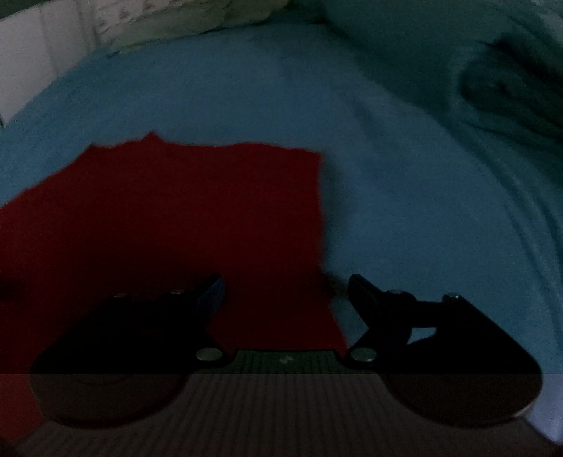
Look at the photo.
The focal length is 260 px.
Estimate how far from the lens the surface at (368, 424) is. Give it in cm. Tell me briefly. In camera coordinates, the surface at (368, 424) has a depth of 4.0 cm.
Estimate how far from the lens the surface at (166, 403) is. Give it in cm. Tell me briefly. In camera coordinates, the surface at (166, 403) has a depth of 4.3 cm.
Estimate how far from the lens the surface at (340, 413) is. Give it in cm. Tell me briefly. In camera coordinates, the surface at (340, 413) has a depth of 4.3 cm.
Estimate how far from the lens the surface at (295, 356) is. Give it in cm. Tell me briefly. In camera coordinates, the surface at (295, 356) has a depth of 5.9 cm.
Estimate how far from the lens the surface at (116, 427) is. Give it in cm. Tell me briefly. In camera coordinates, the surface at (116, 427) has a depth of 3.6 cm.
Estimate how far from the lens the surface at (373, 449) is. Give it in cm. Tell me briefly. In camera coordinates, the surface at (373, 449) has a depth of 3.5 cm.
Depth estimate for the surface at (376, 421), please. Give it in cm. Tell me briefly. The depth of the surface at (376, 421) is 4.0 cm.
